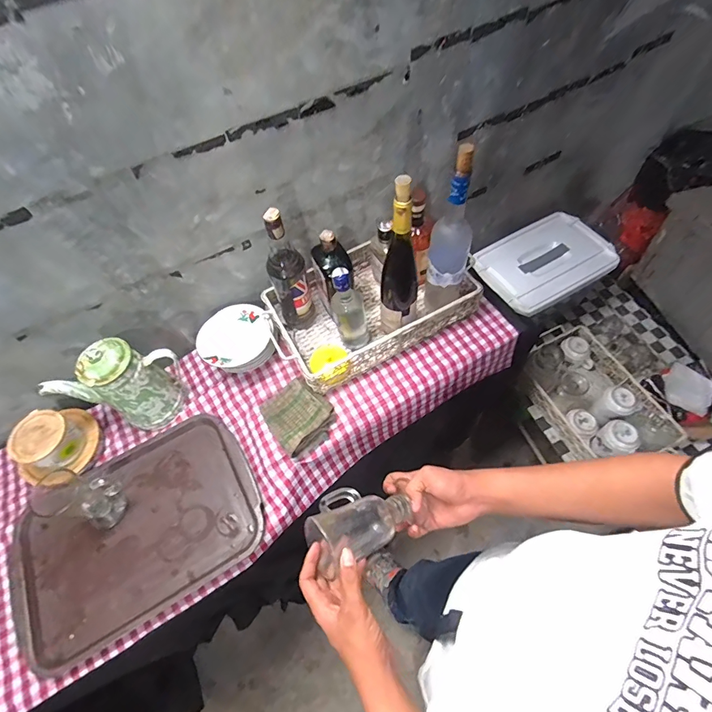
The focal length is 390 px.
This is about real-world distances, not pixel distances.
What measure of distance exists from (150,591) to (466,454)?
1.130 metres

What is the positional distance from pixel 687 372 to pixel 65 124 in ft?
4.747

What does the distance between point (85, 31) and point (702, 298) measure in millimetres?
1487

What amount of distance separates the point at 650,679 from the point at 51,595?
2.914 ft

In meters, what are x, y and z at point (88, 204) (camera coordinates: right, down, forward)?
(-0.404, -0.229, 0.590)

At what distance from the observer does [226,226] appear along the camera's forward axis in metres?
0.735

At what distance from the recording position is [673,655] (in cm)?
20.8

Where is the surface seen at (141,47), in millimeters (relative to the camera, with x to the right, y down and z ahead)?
(-266, -384, 487)

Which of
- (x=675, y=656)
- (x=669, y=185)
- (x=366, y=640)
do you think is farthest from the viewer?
(x=669, y=185)

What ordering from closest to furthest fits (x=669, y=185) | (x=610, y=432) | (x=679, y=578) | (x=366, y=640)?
(x=679, y=578) → (x=366, y=640) → (x=610, y=432) → (x=669, y=185)

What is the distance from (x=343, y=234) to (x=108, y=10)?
53.8cm

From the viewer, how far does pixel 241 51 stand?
21.17 inches

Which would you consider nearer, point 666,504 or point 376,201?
point 666,504

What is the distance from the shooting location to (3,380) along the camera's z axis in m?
0.755

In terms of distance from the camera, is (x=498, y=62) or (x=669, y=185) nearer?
(x=498, y=62)

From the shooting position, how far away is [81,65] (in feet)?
1.549

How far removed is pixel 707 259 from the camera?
3.663 feet

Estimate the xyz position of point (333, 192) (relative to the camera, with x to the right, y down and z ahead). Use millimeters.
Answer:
(-47, -332, 797)

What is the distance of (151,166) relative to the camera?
595mm

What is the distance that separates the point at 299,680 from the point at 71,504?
920mm

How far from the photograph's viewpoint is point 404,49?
648 mm

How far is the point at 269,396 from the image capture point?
824mm

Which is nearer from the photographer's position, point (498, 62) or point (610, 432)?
point (498, 62)
